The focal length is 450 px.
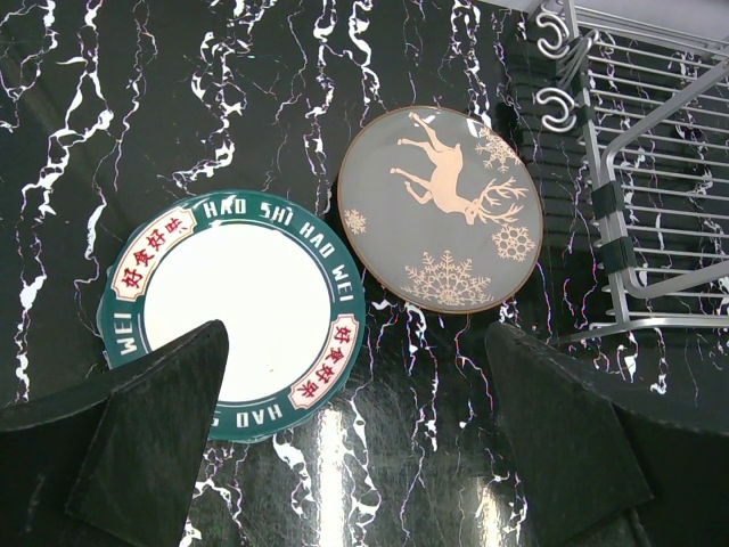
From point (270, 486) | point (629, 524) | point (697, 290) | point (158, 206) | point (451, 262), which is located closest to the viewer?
point (629, 524)

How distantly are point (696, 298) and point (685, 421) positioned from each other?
56.7 cm

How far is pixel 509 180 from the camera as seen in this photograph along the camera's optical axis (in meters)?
0.46

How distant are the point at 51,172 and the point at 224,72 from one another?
182mm

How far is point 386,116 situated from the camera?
431 millimetres

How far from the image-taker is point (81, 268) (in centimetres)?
35.6

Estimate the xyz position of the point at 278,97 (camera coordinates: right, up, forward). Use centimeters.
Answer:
(-8.8, 18.1, 44.3)

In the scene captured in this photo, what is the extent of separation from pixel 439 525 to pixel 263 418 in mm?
181

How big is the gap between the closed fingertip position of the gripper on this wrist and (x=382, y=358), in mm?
260

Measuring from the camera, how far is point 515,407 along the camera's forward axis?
0.12 m

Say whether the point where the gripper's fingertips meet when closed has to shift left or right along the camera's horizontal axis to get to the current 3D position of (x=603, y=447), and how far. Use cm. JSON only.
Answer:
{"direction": "right", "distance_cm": 4.5}

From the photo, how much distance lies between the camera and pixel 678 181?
0.56 metres

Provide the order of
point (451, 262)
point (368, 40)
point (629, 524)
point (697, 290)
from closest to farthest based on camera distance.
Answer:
point (629, 524) < point (451, 262) < point (368, 40) < point (697, 290)

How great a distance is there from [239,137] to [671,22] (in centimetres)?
58.3

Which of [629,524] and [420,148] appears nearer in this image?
[629,524]

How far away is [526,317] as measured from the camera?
45.3cm

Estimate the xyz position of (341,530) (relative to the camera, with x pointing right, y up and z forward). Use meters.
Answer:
(-0.020, -0.205, 0.357)

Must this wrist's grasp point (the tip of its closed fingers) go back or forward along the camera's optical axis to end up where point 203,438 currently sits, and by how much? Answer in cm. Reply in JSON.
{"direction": "back", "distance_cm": 2.4}

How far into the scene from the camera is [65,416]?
0.07 meters

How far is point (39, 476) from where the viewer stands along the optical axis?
6.2 cm

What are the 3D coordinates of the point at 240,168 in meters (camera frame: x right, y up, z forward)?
(-0.117, 0.102, 0.414)

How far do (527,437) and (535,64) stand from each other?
56.0 centimetres

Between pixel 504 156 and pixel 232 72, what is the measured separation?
0.29 metres

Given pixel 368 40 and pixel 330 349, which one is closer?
pixel 330 349

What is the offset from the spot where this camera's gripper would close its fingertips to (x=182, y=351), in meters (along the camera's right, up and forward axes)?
(-0.045, 0.001, -0.037)

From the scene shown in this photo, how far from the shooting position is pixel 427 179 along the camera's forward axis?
1.456ft

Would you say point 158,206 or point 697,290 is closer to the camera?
point 158,206
